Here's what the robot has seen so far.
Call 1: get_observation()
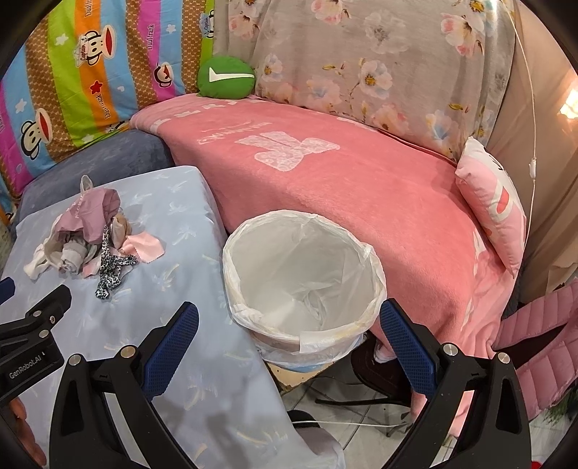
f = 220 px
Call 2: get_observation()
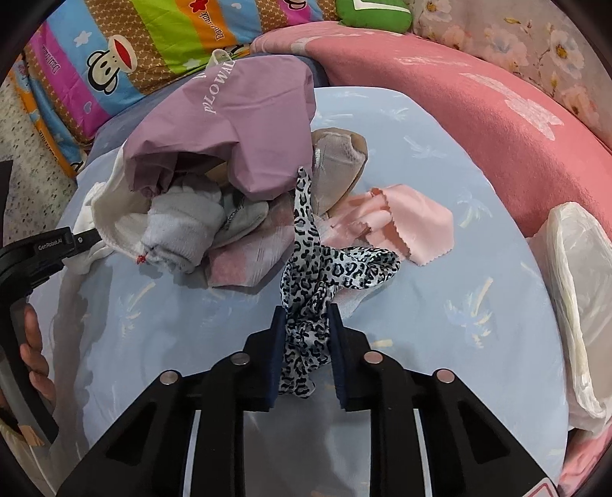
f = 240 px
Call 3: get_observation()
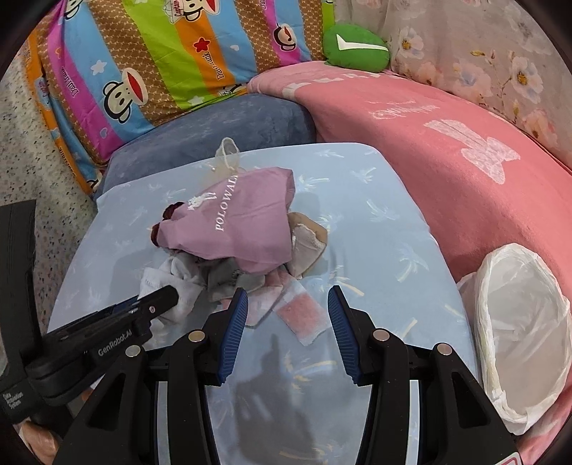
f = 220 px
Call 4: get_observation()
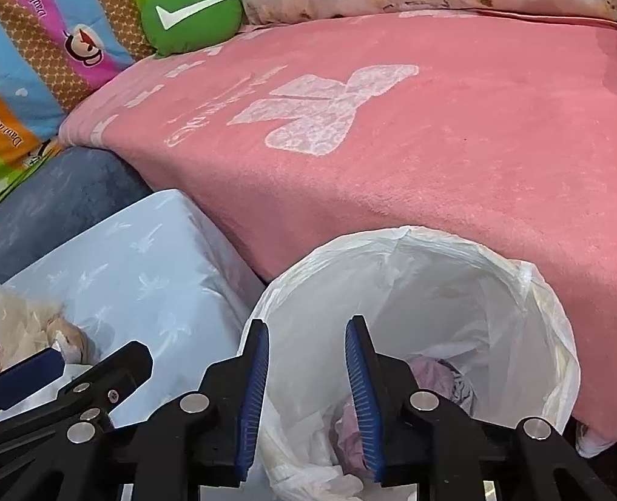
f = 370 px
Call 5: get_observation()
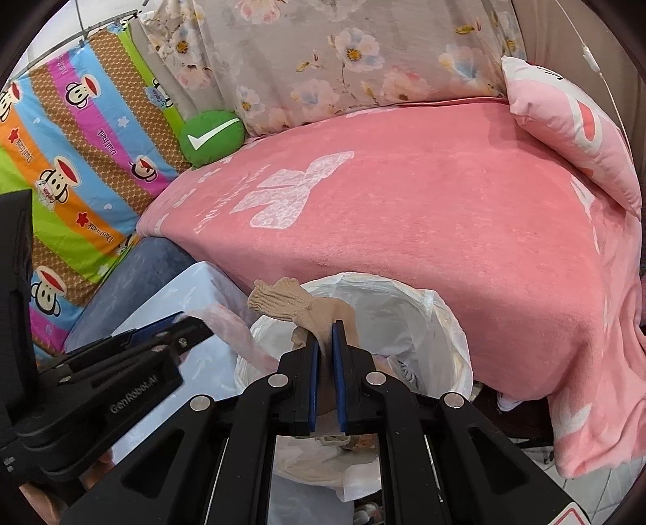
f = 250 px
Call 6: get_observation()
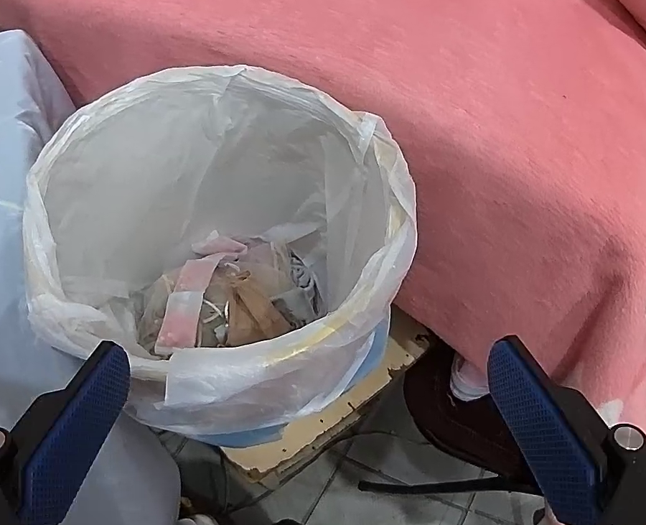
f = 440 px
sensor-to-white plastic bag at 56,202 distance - 266 millimetres.
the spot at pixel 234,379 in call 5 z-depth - 256 millimetres.
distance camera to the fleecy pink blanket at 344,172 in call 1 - 510 millimetres.
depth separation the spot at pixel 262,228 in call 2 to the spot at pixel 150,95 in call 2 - 404 millimetres.
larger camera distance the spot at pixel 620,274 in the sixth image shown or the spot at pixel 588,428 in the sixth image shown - The spot at pixel 620,274 in the sixth image shown.
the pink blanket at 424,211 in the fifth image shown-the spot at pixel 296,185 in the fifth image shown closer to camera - The pink blanket at 424,211 in the fifth image shown.
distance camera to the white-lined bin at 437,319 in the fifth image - 237 millimetres.
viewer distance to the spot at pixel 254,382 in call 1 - 217 millimetres.
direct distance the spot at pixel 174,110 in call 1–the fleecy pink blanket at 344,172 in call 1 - 857 millimetres.
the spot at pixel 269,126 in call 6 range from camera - 347 millimetres.
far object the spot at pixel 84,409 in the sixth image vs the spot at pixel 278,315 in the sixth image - The spot at pixel 278,315 in the sixth image.
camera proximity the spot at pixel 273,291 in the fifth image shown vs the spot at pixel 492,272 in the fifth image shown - The spot at pixel 273,291 in the fifth image shown.
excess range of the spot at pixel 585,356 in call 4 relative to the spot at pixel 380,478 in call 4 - 199 millimetres.
